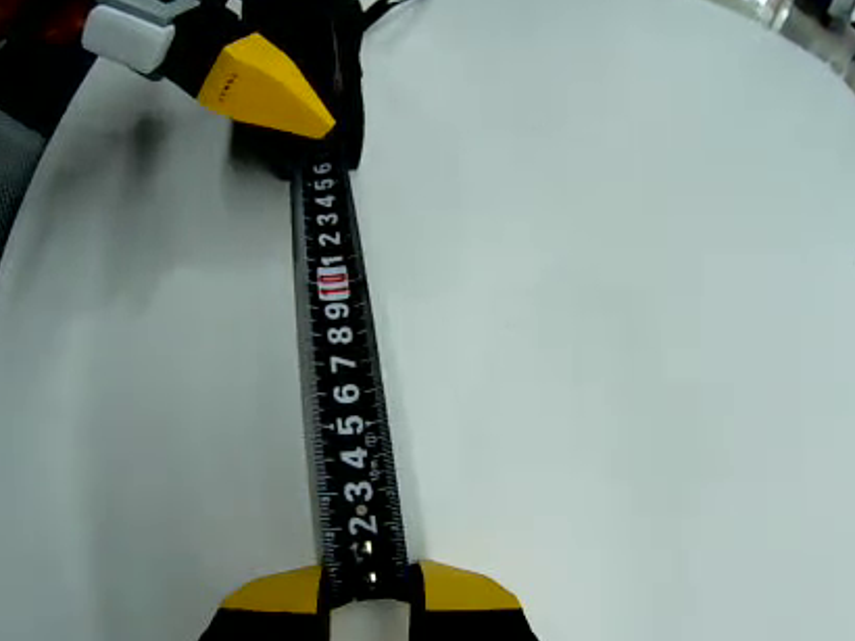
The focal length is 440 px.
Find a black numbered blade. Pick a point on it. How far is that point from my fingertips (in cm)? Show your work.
Where the fingertips would meet: at (385, 548), depth: about 12.5 cm
Black numbered blade: at (363, 554), depth: about 10.7 cm
Ahead = object depth - fingertip depth = 10.7 - 12.5 = -1.8 cm
Right of the fingertips: about -0.6 cm
Down from the fingertips: about -0.7 cm
Distance = sqrt(ahead^2 + right^2 + down^2) = sqrt((-1.8)^2 + (-0.6)^2 + (-0.7)^2) = 2.0 cm
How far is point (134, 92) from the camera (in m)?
0.231
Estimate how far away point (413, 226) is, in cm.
17.1
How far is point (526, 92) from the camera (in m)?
0.203
